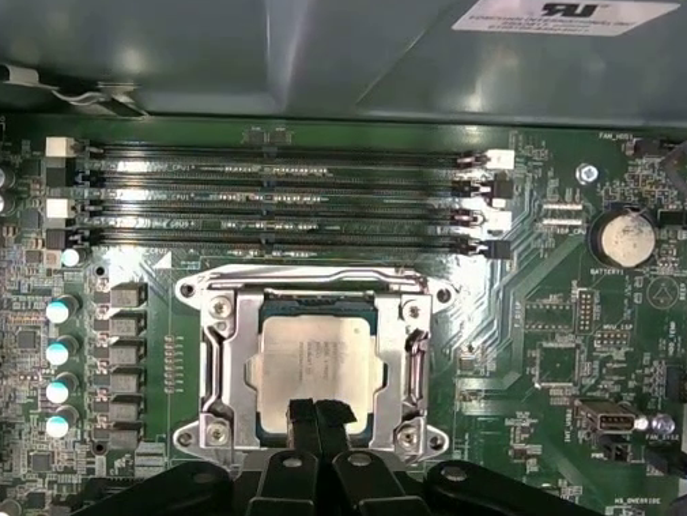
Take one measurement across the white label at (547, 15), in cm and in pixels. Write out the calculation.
True span ~ 3.0 cm
Endpoints: (467, 12), (651, 19)
Apparent span = sqrt((651 - 467)**2 + (19 - 12)**2) = 184 px
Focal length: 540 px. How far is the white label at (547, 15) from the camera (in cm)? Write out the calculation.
Distance = focal length * true span / apparent span = 540 * 3.0 / 184 = 8.8 cm
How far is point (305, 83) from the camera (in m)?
0.145
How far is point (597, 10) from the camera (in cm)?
8.3
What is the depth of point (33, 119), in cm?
19.3
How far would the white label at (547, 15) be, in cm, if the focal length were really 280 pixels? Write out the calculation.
Distance = focal length * true span / apparent span = 280 * 3.0 / 184 = 4.6 cm
